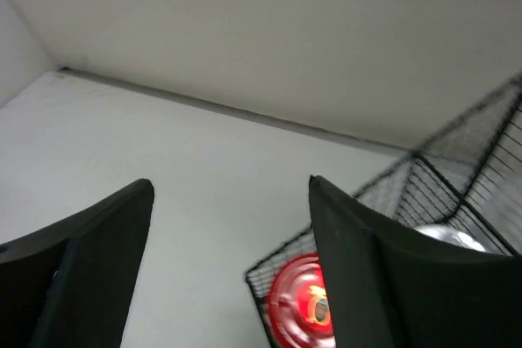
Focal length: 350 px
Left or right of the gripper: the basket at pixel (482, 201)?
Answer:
Right.
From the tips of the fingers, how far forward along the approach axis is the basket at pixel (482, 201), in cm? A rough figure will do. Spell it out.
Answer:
Thirteen centimetres.
